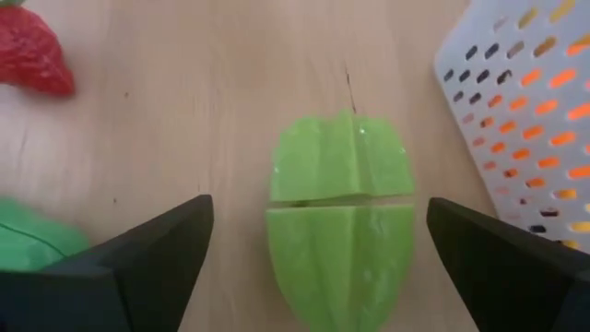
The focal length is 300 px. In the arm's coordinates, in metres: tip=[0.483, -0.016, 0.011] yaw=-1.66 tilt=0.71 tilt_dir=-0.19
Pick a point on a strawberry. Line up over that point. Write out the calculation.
Strawberry: at (33, 68)
Spot straight below the gripper: (322, 214)
Error right in the image ≈ -0.111 m
Error up in the image ≈ 0.052 m
Image right, in the arm's axes = (cos(yaw), sin(yaw)) = (cos(-1.66), sin(-1.66)) = (-0.089, -0.996)
Image up, in the arm's axes = (-sin(yaw), cos(yaw)) = (0.996, -0.089)
Move = error right × image right + error up × image up = -0.111 × (-0.089, -0.996) + 0.052 × (0.996, -0.089) = (0.062, 0.106) m
New position = tip + move = (0.483, -0.016) + (0.062, 0.106) = (0.545, 0.090) m
Length of the move = √(0.062² + 0.106²) = 0.123 m
Already lined up (within 0.02 m)? 0.123 ≥ 0.02, so no
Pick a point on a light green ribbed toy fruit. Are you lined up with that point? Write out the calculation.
Light green ribbed toy fruit: at (341, 245)
Spot straight below the gripper: (322, 214)
Error right in the image ≈ 0.004 m
Error up in the image ≈ -0.012 m
Image right, in the arm's axes = (cos(yaw), sin(yaw)) = (cos(-1.66), sin(-1.66)) = (-0.089, -0.996)
Image up, in the arm's axes = (-sin(yaw), cos(yaw)) = (0.996, -0.089)
Move = error right × image right + error up × image up = 0.004 × (-0.089, -0.996) + (-0.012) × (0.996, -0.089) = (-0.012, -0.003) m
New position = tip + move = (0.483, -0.016) + (-0.012, -0.003) = (0.471, -0.019) m
Length of the move = √((-0.012)² + (-0.003)²) = 0.012 m
Lined up (within 0.02 m)? 0.012 < 0.02, so yes
